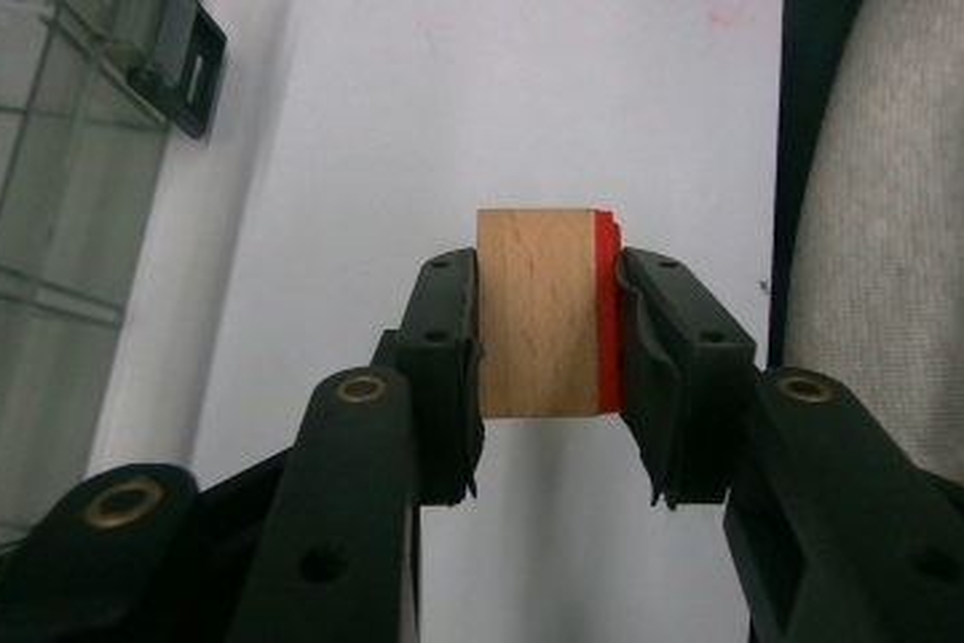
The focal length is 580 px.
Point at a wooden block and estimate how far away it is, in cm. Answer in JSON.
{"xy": [544, 247], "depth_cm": 9.1}
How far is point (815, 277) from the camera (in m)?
0.172
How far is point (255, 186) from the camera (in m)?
0.142
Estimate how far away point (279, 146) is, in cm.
14.4
